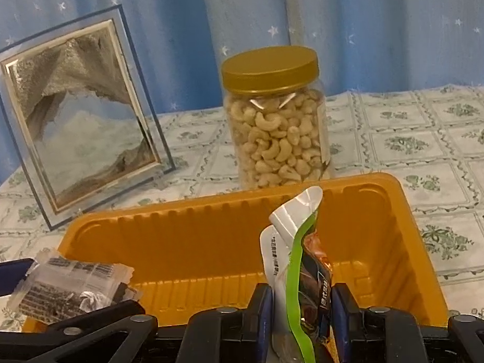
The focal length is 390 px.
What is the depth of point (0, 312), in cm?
30.1
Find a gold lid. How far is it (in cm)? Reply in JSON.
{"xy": [274, 70], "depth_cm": 32.6}
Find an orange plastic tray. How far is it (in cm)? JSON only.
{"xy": [193, 253], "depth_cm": 30.5}
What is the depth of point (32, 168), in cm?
36.1
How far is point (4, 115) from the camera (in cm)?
33.3
